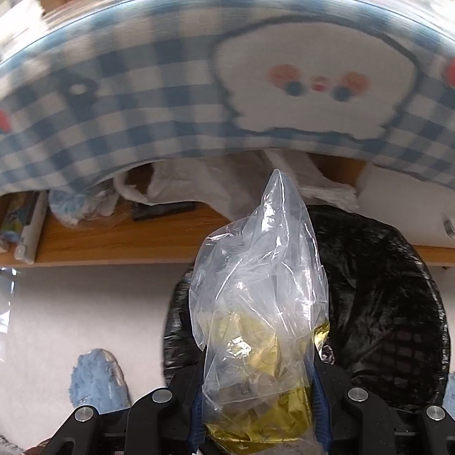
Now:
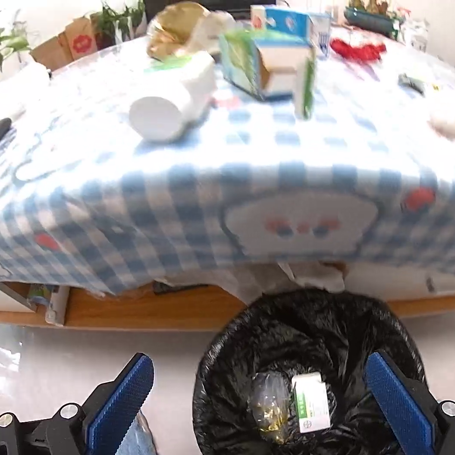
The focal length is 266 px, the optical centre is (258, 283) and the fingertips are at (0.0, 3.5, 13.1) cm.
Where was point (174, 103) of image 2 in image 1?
out of view
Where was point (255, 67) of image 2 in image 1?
out of view
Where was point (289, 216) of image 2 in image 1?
[301, 64]
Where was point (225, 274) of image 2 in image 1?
[214, 187]
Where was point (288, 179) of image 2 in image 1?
[303, 4]
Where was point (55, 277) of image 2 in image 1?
[8, 176]
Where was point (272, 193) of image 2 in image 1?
[281, 20]
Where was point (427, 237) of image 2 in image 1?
out of view
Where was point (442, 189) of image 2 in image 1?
out of view
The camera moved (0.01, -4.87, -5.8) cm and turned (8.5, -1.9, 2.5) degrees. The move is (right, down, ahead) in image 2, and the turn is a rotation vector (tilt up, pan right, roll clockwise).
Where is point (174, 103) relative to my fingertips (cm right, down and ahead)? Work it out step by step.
Same point in image 1: out of view, so can't triangulate
Depth ≈ 11.6 cm
Right of the camera ≈ -4.6 cm
Down from the camera ≈ -9.8 cm
From the fingertips = (right, down, depth) - fingertips = (-4.6, -9.8, 11.6) - (0.0, 3.5, 13.1) = (-4.6, -13.3, -1.5) cm
Between the fingers? no
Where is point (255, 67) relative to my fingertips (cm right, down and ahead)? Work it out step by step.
Same point in image 1: out of view, so can't triangulate
Depth ≈ 13.9 cm
Right of the camera ≈ -0.2 cm
Down from the camera ≈ -14.9 cm
From the fingertips = (right, down, depth) - fingertips = (-0.2, -14.9, 13.9) - (0.0, 3.5, 13.1) = (-0.2, -18.4, 0.8) cm
Between the fingers? no
